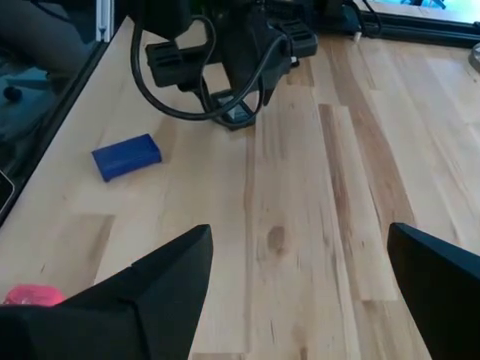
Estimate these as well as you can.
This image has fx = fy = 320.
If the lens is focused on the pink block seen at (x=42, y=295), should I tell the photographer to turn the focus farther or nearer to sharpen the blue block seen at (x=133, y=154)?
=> farther
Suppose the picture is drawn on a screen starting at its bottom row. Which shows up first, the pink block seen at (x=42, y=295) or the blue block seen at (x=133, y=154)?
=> the pink block
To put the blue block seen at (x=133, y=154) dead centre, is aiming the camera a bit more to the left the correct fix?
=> yes
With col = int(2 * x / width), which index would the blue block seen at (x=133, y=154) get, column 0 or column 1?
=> column 0
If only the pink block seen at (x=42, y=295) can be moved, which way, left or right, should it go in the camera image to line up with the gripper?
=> right
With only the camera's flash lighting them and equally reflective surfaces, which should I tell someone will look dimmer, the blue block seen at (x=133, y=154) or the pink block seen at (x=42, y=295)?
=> the blue block
